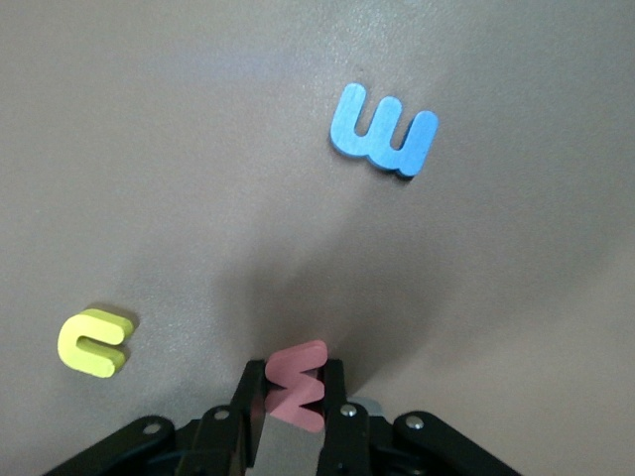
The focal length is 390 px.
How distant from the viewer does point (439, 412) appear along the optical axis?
160 millimetres

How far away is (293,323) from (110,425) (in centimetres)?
9.1

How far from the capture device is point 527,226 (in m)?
0.150

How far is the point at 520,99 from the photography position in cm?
14.4

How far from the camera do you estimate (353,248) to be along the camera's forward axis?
0.497 ft

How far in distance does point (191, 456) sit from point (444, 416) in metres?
0.111

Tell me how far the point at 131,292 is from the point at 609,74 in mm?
203

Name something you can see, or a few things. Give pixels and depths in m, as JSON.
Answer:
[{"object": "pink letter", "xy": [297, 386], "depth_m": 0.150}, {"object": "loose blue letter", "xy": [382, 130], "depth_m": 0.139}]

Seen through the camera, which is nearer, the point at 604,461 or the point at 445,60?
the point at 445,60

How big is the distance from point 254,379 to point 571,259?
132 mm

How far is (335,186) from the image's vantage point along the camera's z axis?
0.487ft

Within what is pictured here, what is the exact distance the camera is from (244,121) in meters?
0.145

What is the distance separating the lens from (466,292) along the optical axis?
0.503 ft

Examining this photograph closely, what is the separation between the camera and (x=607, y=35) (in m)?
0.141

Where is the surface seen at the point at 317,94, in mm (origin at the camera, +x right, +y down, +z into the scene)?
(-1, -54, 144)

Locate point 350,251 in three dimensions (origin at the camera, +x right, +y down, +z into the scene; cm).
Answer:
(1.2, 0.5, 15.2)
